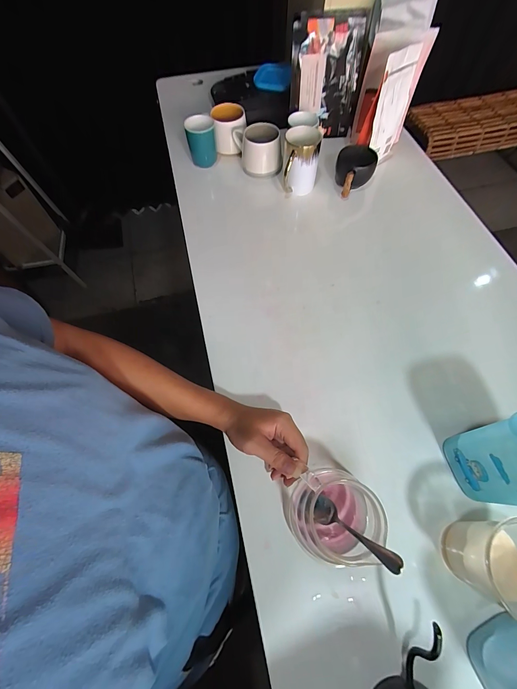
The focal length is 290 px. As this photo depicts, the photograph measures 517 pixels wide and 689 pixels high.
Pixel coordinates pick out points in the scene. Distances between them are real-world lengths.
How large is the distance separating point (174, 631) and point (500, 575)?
33.5 cm

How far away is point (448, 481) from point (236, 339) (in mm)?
368

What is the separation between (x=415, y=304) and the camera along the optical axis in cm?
54.1

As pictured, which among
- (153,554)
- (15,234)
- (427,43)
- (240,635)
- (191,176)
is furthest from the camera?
(15,234)

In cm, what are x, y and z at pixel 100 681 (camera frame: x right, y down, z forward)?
(-8.6, 18.4, 15.6)

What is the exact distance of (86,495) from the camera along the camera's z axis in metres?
0.184

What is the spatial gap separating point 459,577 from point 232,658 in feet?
3.367

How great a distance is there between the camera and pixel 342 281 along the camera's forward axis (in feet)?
1.803

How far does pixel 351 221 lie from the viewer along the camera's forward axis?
2.329 feet

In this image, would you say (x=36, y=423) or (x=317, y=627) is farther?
(x=317, y=627)

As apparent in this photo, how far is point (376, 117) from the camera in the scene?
0.603 m

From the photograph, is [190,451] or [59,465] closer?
[59,465]

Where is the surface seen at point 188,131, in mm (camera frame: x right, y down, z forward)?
(-149, -449, 627)

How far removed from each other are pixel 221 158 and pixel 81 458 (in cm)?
73.0

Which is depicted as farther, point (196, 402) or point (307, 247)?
point (307, 247)

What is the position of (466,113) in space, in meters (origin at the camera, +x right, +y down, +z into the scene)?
(1.148, -1.272, 1.648)

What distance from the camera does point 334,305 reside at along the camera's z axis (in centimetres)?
53.1

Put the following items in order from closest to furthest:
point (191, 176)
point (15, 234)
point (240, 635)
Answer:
point (191, 176) < point (240, 635) < point (15, 234)

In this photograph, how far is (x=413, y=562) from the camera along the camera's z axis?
347 mm

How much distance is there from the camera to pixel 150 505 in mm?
252

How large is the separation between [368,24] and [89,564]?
36.83 inches

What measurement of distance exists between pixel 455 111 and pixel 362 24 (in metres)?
1.536

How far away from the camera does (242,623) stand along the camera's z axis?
1.004m
